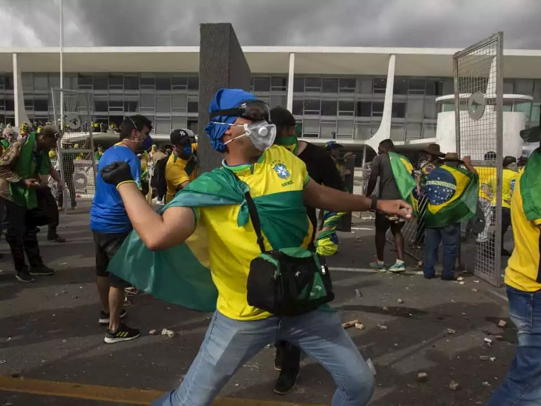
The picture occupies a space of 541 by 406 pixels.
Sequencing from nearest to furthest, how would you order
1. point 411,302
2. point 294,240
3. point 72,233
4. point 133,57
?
point 294,240
point 411,302
point 72,233
point 133,57

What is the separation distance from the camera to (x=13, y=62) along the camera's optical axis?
33.3 meters

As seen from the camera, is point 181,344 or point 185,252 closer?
point 185,252

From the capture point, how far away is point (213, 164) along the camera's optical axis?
3600mm

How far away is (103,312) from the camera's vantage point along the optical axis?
14.5ft

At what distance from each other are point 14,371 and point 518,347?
3.60 metres

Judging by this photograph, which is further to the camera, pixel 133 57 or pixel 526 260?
pixel 133 57

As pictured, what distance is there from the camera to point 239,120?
2.06 meters

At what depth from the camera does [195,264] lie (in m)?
2.23

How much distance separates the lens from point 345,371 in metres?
2.02

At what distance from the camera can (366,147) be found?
1396 inches

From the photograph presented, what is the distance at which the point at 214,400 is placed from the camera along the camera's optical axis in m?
3.08

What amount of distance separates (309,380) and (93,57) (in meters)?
35.4

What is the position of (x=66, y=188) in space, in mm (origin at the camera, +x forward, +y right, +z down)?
(12516, -5985, -438)

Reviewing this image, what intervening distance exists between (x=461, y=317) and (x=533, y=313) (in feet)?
9.63

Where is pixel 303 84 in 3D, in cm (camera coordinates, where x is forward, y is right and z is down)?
(3571, 275, -988)

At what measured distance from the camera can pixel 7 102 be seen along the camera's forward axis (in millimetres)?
37069

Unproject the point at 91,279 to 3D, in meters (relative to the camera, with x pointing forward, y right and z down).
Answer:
(6.01, -2.52, 1.08)

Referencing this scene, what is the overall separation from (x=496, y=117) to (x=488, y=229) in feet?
5.89

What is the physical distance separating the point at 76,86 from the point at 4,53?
5.63 metres

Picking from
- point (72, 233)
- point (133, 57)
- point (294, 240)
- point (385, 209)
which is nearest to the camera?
point (294, 240)

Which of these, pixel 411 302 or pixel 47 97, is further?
pixel 47 97

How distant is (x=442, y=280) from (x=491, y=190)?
8.89ft
